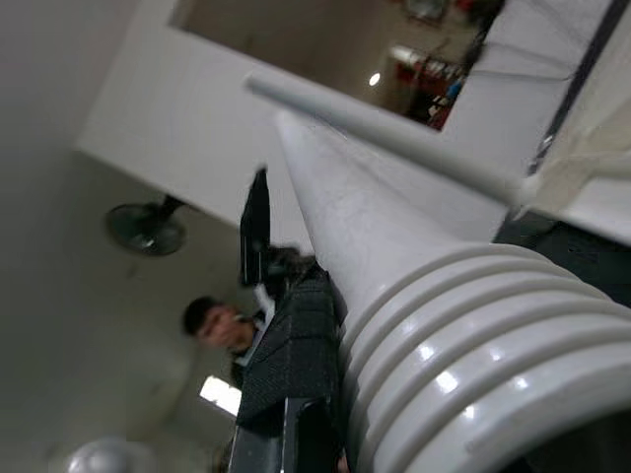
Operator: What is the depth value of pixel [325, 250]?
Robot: roughly 101 millimeters
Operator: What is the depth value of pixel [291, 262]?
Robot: roughly 285 millimeters
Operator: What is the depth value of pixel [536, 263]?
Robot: roughly 72 millimeters
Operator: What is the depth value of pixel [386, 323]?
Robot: roughly 66 millimeters
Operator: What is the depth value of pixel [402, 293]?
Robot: roughly 66 millimeters
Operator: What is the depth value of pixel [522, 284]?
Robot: roughly 69 millimeters
